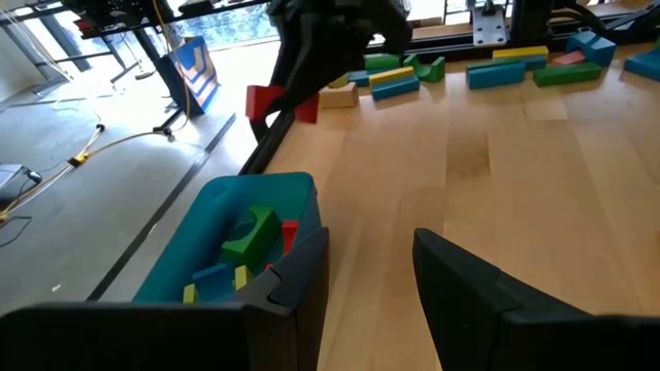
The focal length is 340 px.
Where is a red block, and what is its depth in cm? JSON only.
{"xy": [262, 94], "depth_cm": 27.9}
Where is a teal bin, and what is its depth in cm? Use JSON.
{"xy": [283, 192], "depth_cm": 35.2}
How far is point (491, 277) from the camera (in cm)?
7.0
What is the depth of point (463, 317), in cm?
7.1
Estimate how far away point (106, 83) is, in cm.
365.4
